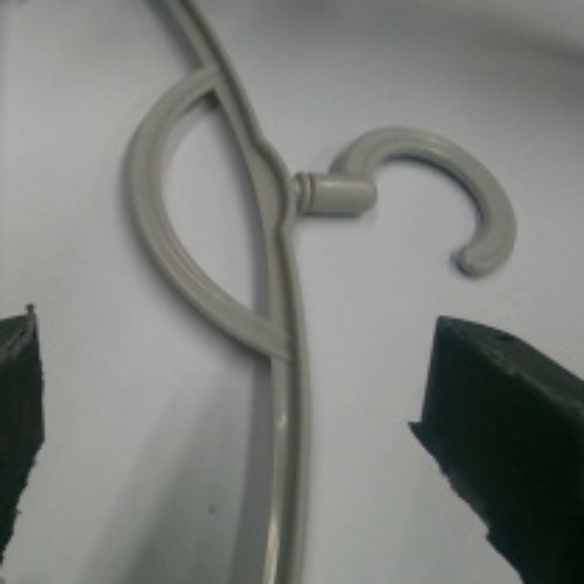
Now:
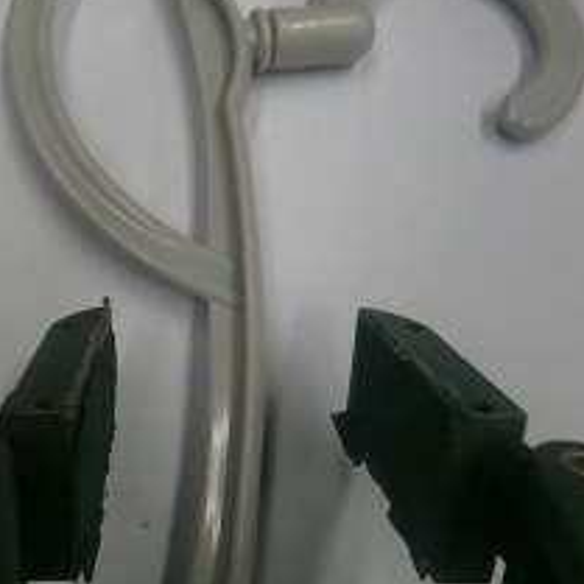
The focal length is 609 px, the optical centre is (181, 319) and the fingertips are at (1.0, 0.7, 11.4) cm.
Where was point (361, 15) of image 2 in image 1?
[368, 182]
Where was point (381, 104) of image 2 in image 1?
[381, 245]
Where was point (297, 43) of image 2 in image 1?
[327, 195]
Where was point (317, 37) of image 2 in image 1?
[340, 193]
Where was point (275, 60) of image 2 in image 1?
[312, 205]
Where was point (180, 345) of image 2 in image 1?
[247, 391]
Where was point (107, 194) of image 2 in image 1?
[197, 276]
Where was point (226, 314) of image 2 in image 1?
[283, 368]
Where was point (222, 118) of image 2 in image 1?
[278, 239]
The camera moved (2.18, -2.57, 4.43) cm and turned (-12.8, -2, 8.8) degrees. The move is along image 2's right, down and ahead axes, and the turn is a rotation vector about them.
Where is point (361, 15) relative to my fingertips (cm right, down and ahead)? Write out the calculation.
Same point in image 1: (368, 182)
Lens distortion: too large to triangulate
Depth ≈ 14.7 cm
Right of the camera = (x - centre x) * depth / focal length = (361 - 181) * 14.7 / 609 = 4.3 cm
Down from the camera = (y - centre y) * depth / focal length = (15 - 319) * 14.7 / 609 = -7.3 cm
From the fingertips = (right, down, depth) - fingertips = (4.3, -7.3, 14.7) - (1.0, 0.7, 11.4) = (3.3, -8.0, 3.3) cm
Would closing now pinch that exact spot? no
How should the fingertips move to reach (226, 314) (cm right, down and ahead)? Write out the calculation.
Same point in image 1: (283, 368)
Lens distortion: small
With the camera's turn undone = (283, 368) rotated by (12.8, 2, -8.8) degrees = (302, 213)
Disparity in y = 213 - 314 = -101 px
Pixels from centre = 213 - 319 = -106 px
Depth = (focal length * move down - pixels from centre * move ahead) / disparity = (609 * (-2.57) - (-106) * 4.43) / (-101) = (-1565.13 - (-469.58)) / (-101) = -1095.55 / (-101) = 10.8 cm
Right of the camera = (x - centre x) * depth / focal length = (226 - 181) * 10.8 / 609 = 0.8 cm
Down from the camera = (y - centre y) * depth / focal length = (314 - 319) * 10.8 / 609 = -0.1 cm
From the fingertips = (right, down, depth) - fingertips = (0.8, -0.1, 10.8) - (1.0, 0.7, 11.4) = (-0.2, -0.8, -0.6) cm
Would closing now pinch that exact spot? yes
